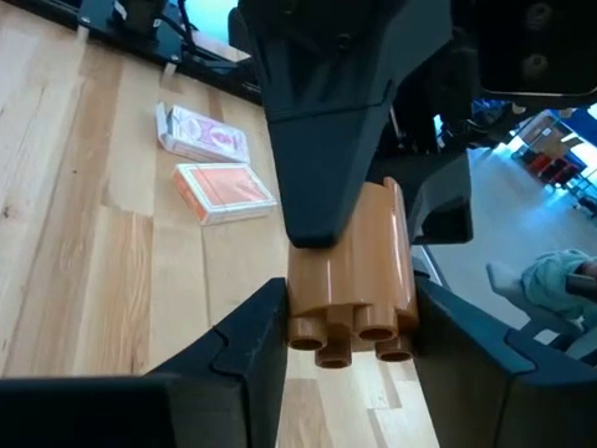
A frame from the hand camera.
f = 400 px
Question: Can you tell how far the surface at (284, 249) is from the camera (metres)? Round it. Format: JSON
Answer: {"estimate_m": 0.43}

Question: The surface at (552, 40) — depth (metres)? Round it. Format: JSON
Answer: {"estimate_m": 0.13}

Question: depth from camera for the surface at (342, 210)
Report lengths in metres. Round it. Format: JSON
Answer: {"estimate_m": 0.09}

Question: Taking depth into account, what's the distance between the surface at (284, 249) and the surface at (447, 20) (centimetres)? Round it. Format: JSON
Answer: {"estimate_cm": 33}

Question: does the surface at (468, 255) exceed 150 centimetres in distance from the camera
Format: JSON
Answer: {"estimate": true}

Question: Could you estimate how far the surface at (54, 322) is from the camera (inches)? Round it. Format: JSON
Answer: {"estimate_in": 10}

